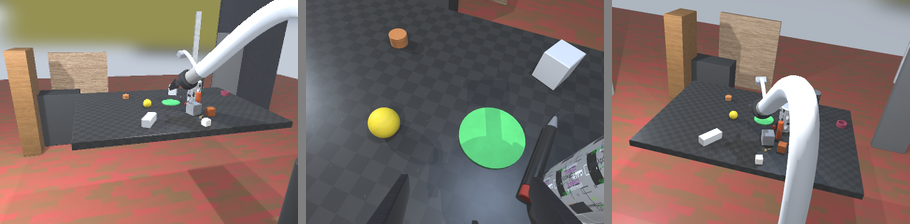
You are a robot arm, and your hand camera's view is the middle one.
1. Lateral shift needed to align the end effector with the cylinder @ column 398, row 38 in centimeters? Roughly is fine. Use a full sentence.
Compared with the fingertips, the cylinder @ column 398, row 38 sits off to the side by 11 centimeters to the left.
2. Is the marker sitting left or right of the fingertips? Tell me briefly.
Measured against the claw, the marker lies right.
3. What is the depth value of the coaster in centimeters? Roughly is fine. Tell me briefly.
The depth of the coaster is 27 centimeters.
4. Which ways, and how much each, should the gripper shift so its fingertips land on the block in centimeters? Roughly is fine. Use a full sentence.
Relative to the gripper's fingertips, the block is positioned 14 centimeters to the right, 5 centimeters up and 19 centimeters forward.
